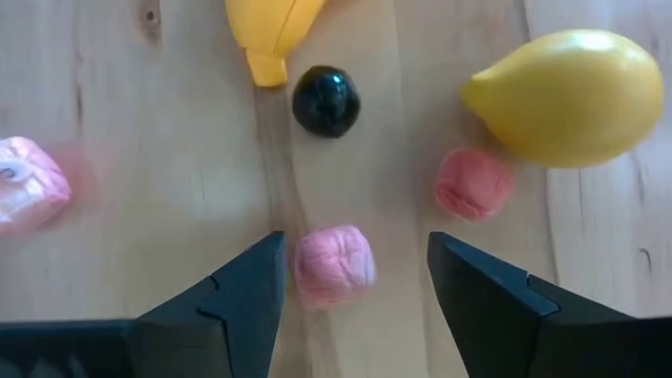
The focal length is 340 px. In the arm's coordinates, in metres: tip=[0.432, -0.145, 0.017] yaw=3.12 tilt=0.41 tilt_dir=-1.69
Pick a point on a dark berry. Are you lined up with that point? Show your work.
Dark berry: pixel (326, 100)
Where the gripper would land: (367, 245)
Gap right in the picture ≈ -0.013 m
Gap up in the picture ≈ 0.047 m
Picture right, in the arm's axes = (cos(yaw), sin(yaw)) = (cos(3.12), sin(3.12)) = (-1.000, 0.022)
Picture up, in the arm's axes = (-sin(yaw), cos(yaw)) = (-0.022, -1.000)
Move = gap right × picture right + gap up × picture up = -0.013 × (-1.000, 0.022) + 0.047 × (-0.022, -1.000) = (0.012, -0.047) m
Target = tip + move = (0.432, -0.145) + (0.012, -0.047) = (0.444, -0.192) m
Distance to move = √(0.012² + (-0.047)²) = 0.049 m
Lined up (within 0.02 m)? 0.049 ≥ 0.02, so no
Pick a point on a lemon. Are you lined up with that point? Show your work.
Lemon: pixel (565, 100)
Where the gripper would land: (367, 245)
Gap right in the picture ≈ 0.057 m
Gap up in the picture ≈ 0.044 m
Picture right, in the arm's axes = (cos(yaw), sin(yaw)) = (cos(3.12), sin(3.12)) = (-1.000, 0.022)
Picture up, in the arm's axes = (-sin(yaw), cos(yaw)) = (-0.022, -1.000)
Move = gap right × picture right + gap up × picture up = 0.057 × (-1.000, 0.022) + 0.044 × (-0.022, -1.000) = (-0.058, -0.043) m
Target = tip + move = (0.432, -0.145) + (-0.058, -0.043) = (0.374, -0.188) m
Distance to move = √((-0.058)² + (-0.043)²) = 0.072 m
Lined up (within 0.02 m)? 0.072 ≥ 0.02, so no
